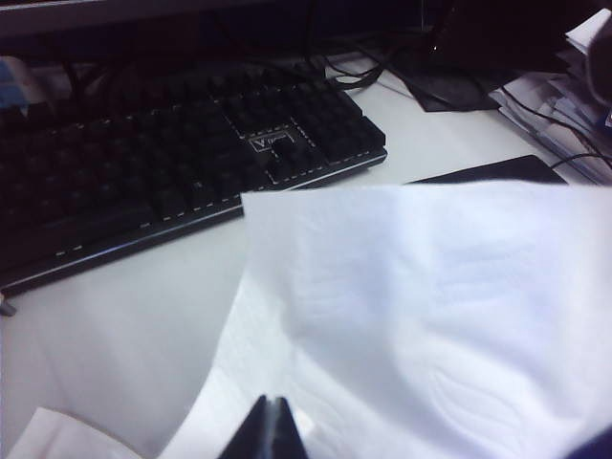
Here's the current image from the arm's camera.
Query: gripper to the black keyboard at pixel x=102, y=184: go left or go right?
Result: left
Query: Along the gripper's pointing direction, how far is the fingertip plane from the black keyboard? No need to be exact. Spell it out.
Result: twenty-two centimetres
